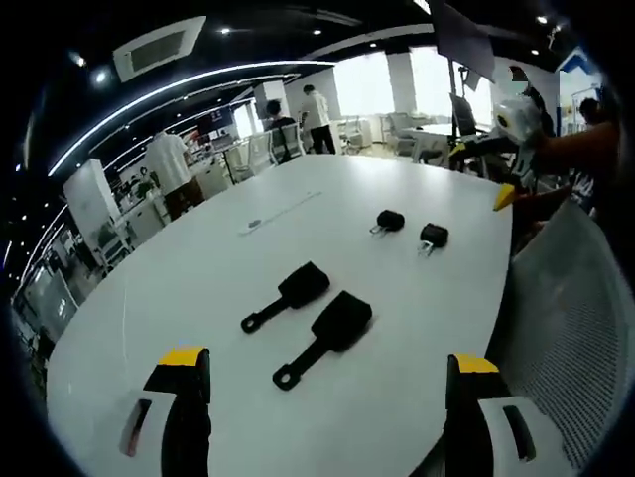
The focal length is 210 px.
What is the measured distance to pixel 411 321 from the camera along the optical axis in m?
0.255

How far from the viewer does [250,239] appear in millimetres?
499

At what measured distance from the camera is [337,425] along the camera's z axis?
17.0cm

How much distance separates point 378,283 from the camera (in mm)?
319

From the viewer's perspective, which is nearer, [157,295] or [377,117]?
[157,295]

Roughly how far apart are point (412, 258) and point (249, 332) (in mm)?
292

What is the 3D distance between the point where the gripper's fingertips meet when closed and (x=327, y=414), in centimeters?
13.6

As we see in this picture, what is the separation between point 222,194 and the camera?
0.899 meters

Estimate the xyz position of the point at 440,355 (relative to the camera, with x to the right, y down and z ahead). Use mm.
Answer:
(137, 123, 207)

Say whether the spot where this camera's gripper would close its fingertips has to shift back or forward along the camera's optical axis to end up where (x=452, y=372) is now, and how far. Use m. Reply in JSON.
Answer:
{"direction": "back", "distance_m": 0.039}

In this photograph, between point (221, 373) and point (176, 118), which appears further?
point (176, 118)

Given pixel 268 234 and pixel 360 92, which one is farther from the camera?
pixel 360 92

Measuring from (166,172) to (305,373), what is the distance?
7.864ft

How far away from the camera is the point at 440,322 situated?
9.52 inches

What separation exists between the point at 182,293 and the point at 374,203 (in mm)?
519

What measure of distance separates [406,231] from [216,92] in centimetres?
646.6

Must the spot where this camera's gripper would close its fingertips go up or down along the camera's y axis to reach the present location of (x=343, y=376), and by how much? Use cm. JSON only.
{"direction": "down", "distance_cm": 8.5}

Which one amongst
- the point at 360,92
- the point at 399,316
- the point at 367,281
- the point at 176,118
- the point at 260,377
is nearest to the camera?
the point at 260,377

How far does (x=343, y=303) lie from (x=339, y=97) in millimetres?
5204

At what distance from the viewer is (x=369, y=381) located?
20.6cm

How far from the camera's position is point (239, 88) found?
423.4cm

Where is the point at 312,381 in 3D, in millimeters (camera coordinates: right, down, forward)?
(-18, 152, 218)

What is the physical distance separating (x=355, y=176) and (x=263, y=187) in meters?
0.383

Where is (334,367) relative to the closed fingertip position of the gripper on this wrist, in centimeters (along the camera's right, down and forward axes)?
(0.6, 7.9, 11.3)

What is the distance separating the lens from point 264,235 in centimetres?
50.2

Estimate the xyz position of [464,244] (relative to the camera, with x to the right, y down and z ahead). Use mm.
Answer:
(264, -17, 342)

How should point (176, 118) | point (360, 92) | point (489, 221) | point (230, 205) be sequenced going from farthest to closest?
1. point (176, 118)
2. point (360, 92)
3. point (230, 205)
4. point (489, 221)
